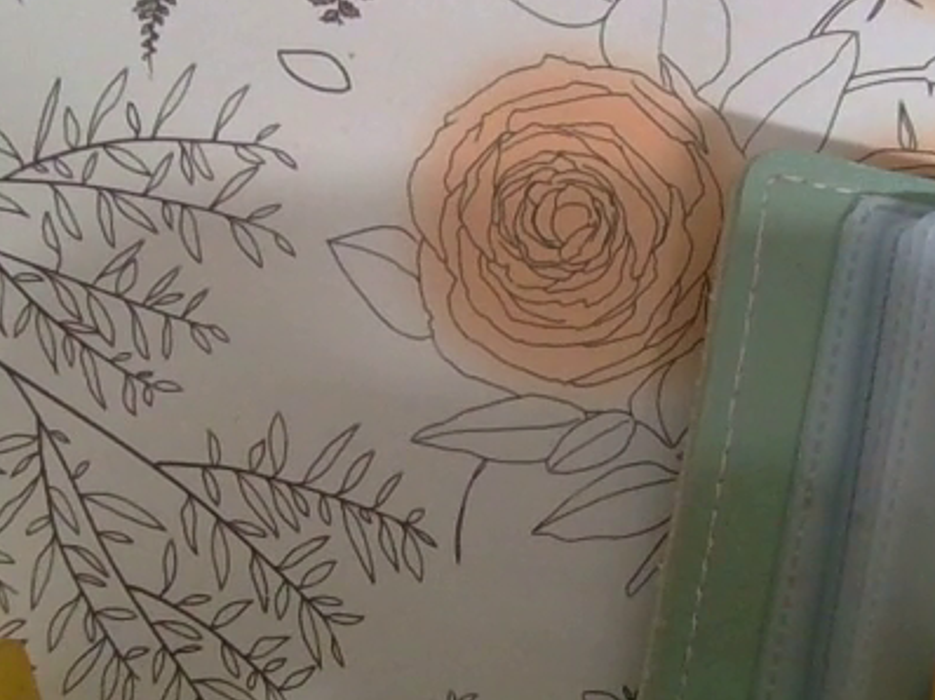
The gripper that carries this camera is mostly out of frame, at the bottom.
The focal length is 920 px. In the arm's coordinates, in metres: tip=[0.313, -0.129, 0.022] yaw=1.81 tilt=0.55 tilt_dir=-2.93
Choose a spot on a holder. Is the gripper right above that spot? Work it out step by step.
Holder: at (727, 550)
Where the gripper would land: (486, 650)
Gap right in the picture ≈ 0.026 m
Gap up in the picture ≈ 0.012 m
Picture right, in the arm's axes = (cos(yaw), sin(yaw)) = (cos(1.81), sin(1.81)) = (-0.237, 0.972)
Picture up, in the arm's axes = (-sin(yaw), cos(yaw)) = (-0.972, -0.237)
Move = gap right * picture right + gap up * picture up = 0.026 * (-0.237, 0.972) + 0.012 * (-0.972, -0.237) = (-0.018, 0.022) m
New position = tip + move = (0.313, -0.129) + (-0.018, 0.022) = (0.295, -0.107) m
Length of the move = sqrt((-0.018)^2 + 0.022^2) = 0.028 m
Lined up (within 0.02 m)? 0.028 >= 0.02, so no
